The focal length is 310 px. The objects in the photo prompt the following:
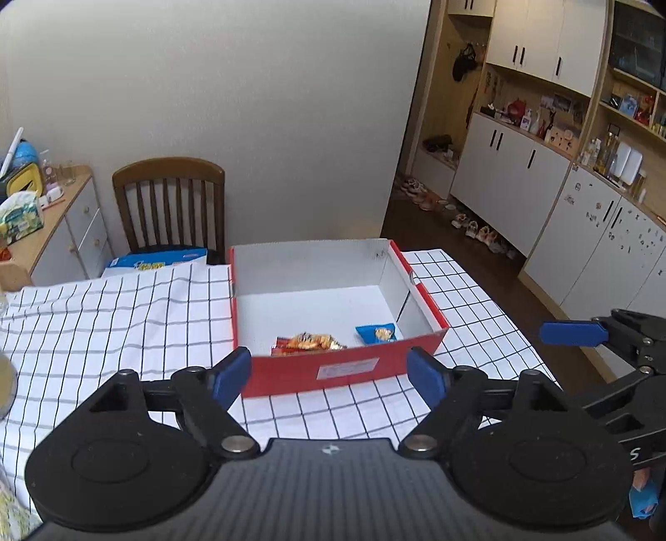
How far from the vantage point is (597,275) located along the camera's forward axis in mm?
1379

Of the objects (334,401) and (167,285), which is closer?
(334,401)

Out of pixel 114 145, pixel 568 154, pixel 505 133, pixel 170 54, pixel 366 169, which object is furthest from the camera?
pixel 505 133

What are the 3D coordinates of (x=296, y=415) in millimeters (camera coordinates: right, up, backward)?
(-43, -182, -379)

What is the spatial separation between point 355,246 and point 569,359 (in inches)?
70.96

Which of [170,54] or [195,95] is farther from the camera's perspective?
[195,95]

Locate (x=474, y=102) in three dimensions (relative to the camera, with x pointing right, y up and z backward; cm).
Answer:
(118.6, 142.8, -205.3)

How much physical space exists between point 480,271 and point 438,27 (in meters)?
2.292

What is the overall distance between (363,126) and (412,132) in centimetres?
202.1

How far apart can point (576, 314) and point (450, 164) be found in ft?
5.472

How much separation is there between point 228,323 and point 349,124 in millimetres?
965

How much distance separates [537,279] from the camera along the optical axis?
72.87 inches

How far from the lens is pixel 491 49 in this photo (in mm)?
1683

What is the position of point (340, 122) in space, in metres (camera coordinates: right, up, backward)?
(0.043, 0.603, -1.105)

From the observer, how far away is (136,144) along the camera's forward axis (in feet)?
2.844

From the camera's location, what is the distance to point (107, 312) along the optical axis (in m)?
0.445

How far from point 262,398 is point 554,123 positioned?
2542 millimetres

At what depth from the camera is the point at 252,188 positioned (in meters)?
1.163

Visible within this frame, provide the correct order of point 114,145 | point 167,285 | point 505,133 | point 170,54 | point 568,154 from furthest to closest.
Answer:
point 505,133, point 568,154, point 114,145, point 170,54, point 167,285

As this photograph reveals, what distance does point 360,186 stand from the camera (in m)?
1.336

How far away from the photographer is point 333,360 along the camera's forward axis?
0.360 m

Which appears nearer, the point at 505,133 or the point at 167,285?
the point at 167,285

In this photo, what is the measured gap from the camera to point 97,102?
0.701m
